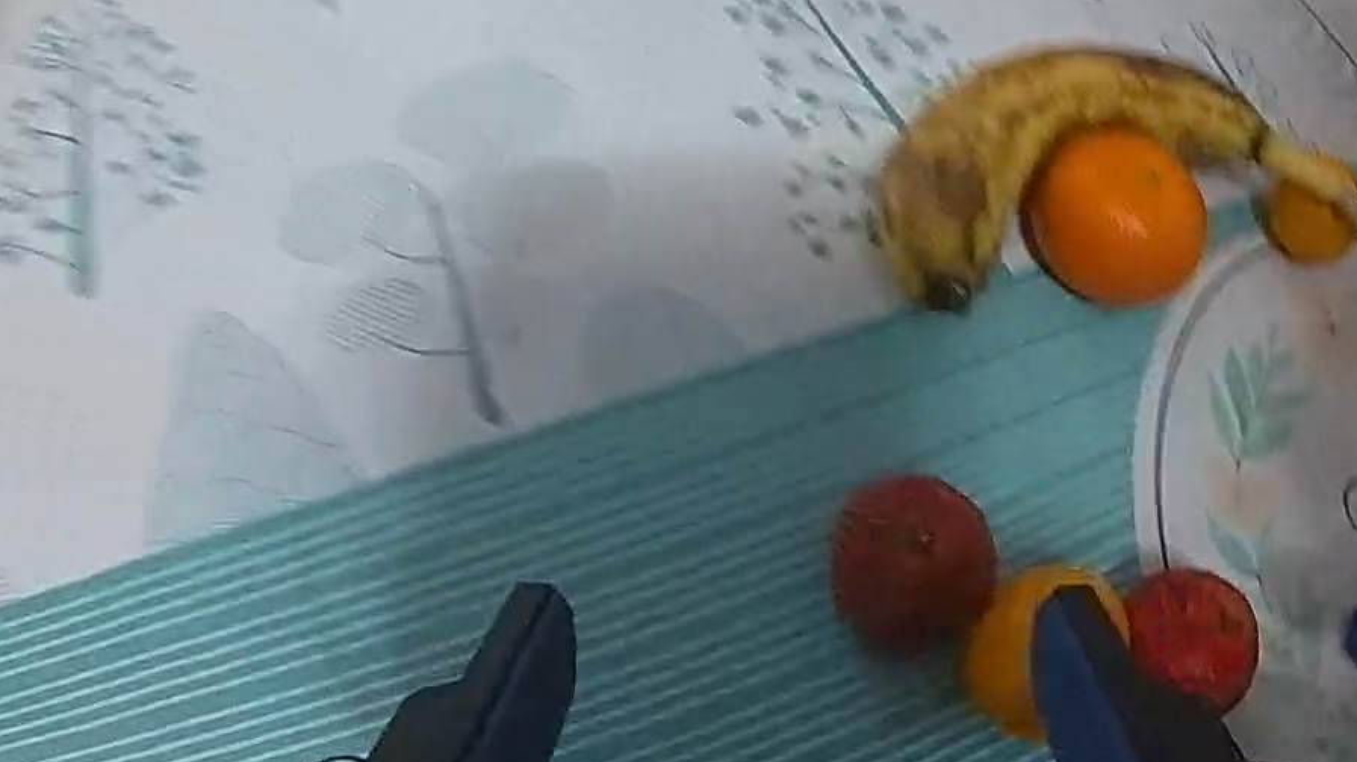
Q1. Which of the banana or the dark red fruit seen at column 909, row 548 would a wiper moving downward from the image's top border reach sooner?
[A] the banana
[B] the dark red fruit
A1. A

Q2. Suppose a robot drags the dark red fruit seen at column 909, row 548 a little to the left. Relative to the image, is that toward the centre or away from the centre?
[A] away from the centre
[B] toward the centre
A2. B

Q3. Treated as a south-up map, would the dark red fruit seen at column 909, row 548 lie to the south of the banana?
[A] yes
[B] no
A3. B

